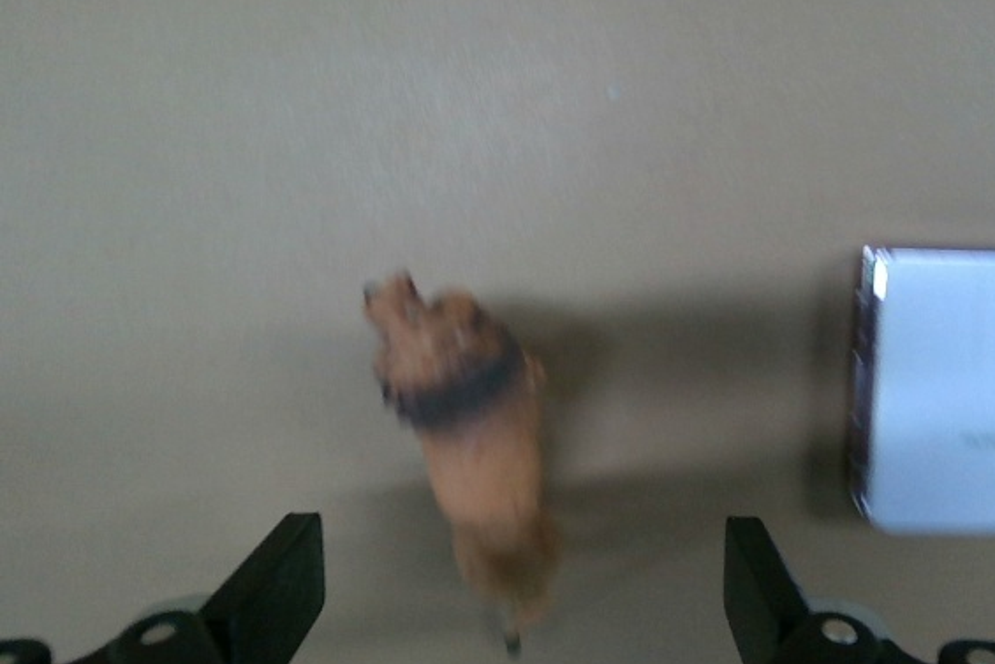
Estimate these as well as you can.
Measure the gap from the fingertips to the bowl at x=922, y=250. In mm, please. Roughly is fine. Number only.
no bowl in view

Find the lion statue and give the pixel.
x=467, y=451

